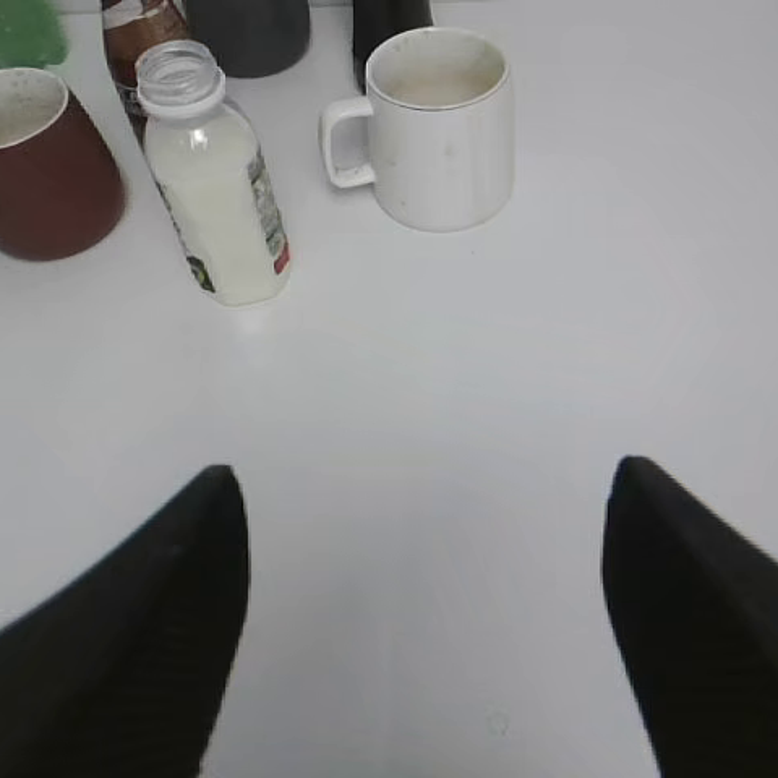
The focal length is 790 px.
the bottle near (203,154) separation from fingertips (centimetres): 29.8
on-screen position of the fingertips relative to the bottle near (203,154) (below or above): below
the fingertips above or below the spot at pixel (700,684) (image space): above
